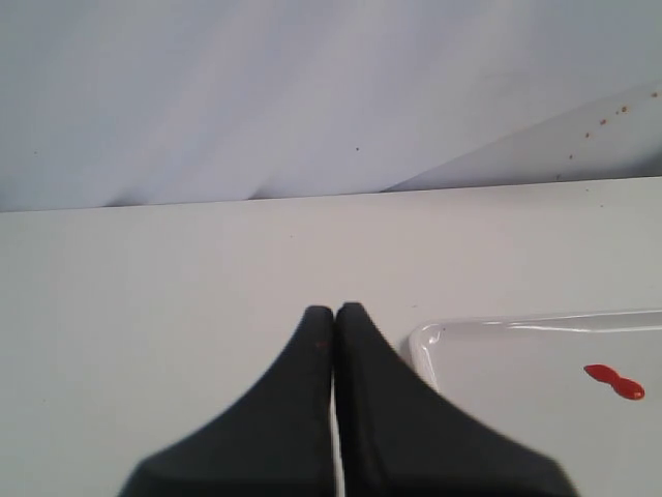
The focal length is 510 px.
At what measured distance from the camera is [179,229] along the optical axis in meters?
0.639

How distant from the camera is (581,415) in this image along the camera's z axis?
347 millimetres

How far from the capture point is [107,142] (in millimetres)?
653

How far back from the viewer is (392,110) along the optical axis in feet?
2.078

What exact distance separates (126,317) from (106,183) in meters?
0.269

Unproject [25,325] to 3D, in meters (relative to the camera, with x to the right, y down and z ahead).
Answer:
(-0.286, 0.094, 0.484)

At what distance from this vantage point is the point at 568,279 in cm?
48.2

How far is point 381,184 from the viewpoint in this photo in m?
0.692

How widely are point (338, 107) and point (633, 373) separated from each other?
417 millimetres

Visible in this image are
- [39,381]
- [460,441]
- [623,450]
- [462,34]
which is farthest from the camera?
[462,34]

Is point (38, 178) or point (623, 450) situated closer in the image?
point (623, 450)

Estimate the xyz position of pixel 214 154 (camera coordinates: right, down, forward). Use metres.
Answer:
(-0.149, -0.092, 0.664)

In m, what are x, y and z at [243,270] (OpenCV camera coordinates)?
(-0.091, 0.048, 0.541)

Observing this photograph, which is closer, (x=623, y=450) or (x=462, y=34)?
(x=623, y=450)

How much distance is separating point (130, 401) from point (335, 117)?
1.306 ft

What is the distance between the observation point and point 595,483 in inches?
11.97

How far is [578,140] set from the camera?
664 millimetres

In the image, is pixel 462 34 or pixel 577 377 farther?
pixel 462 34

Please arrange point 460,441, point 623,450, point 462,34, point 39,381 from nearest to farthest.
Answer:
point 460,441 → point 623,450 → point 39,381 → point 462,34

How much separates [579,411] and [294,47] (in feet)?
1.518

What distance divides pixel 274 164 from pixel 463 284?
0.305 m

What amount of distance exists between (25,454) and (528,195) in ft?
1.920

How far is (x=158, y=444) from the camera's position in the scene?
0.352m
